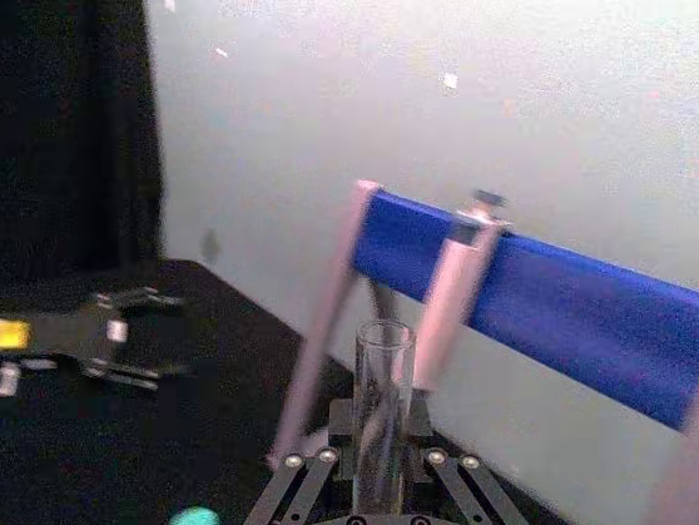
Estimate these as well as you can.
estimated depth of pixel (167, 401) (m) = 0.55
range to pixel (301, 291) (m) = 0.70
pixel (264, 73) z distance from camera (m) = 0.67
pixel (654, 79) z distance from camera (m) = 0.33
point-to-point distance pixel (682, 60)–pixel (551, 444) (m) = 0.32
